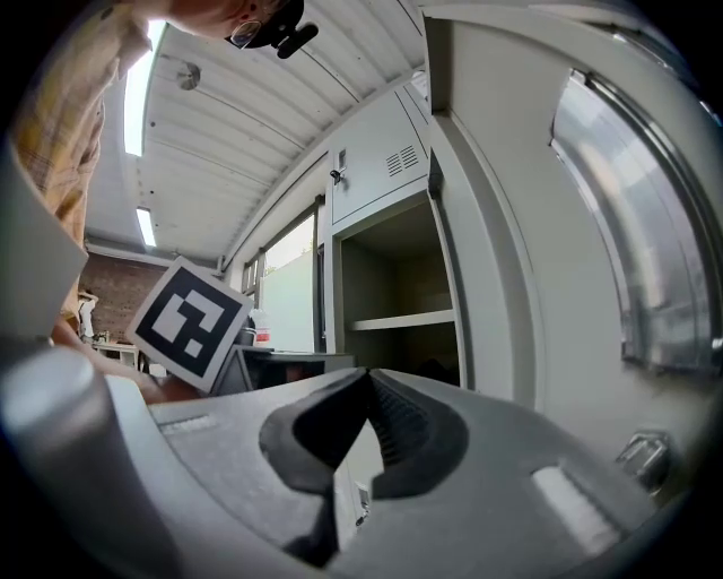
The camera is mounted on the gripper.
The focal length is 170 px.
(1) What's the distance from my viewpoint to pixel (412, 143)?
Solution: around 0.298 m
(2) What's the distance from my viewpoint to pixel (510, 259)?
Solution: around 0.088 m
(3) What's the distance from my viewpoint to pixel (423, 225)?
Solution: around 0.404 m
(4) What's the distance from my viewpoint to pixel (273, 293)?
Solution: around 2.295 m
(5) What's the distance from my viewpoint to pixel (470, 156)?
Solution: around 0.108 m
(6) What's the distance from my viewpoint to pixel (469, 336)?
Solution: around 0.201 m
